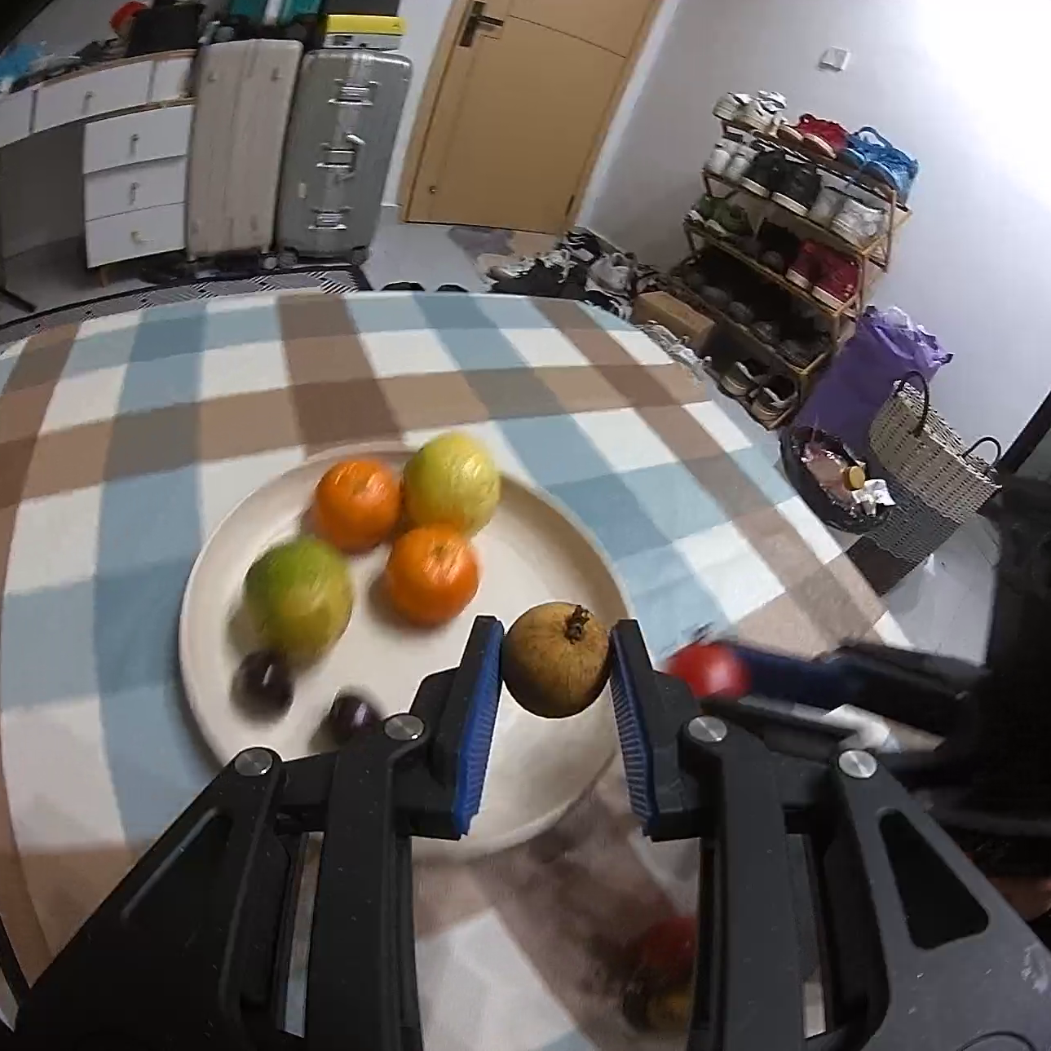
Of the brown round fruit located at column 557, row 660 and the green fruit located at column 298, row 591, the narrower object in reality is the brown round fruit.
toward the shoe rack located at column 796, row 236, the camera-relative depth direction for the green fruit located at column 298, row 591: farther
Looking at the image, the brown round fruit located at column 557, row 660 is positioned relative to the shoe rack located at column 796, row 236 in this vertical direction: down.
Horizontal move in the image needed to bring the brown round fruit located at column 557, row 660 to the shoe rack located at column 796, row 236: right.
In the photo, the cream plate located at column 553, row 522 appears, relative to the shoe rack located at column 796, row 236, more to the left.
